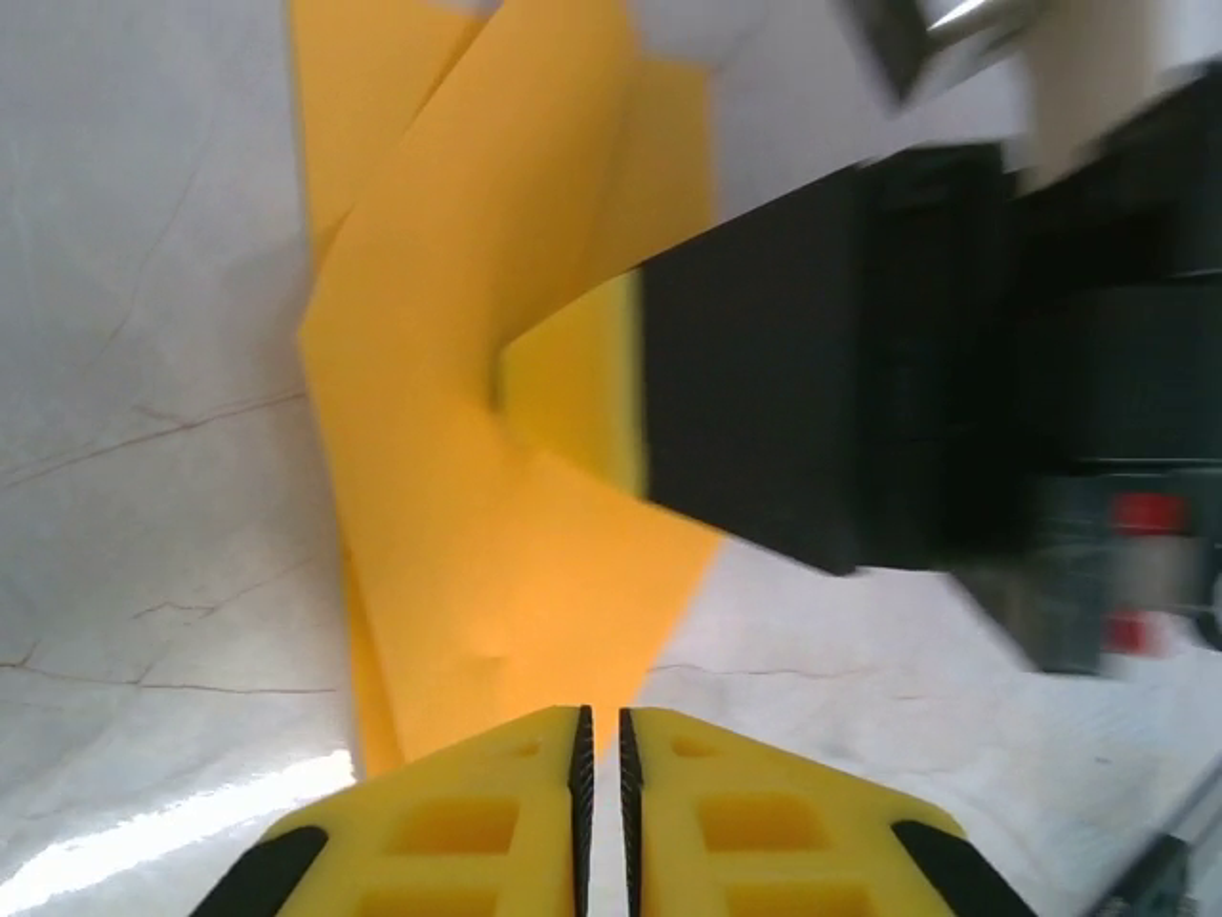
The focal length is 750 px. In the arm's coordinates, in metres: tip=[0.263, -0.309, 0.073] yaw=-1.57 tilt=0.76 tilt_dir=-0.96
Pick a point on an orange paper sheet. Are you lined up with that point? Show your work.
Orange paper sheet: at (503, 161)
Going straight down, the gripper lands at: (413, 640)
Gap right in the picture: about 0.018 m
Gap up in the picture: about 0.089 m
Picture right, in the arm's axes = (cos(yaw), sin(yaw)) = (cos(-1.57), sin(-1.57)) = (0.001, -1.000)
Picture up, in the arm's axes = (-sin(yaw), cos(yaw)) = (1.000, 0.001)
Move = gap right * picture right + gap up * picture up = 0.018 * (0.001, -1.000) + 0.089 * (1.000, 0.001) = (0.089, -0.018) m
New position = tip + move = (0.263, -0.309) + (0.089, -0.018) = (0.352, -0.327) m
Length of the move = sqrt(0.089^2 + (-0.018)^2) = 0.091 m
Lined up (within 0.02 m)? 0.091 >= 0.02, so no
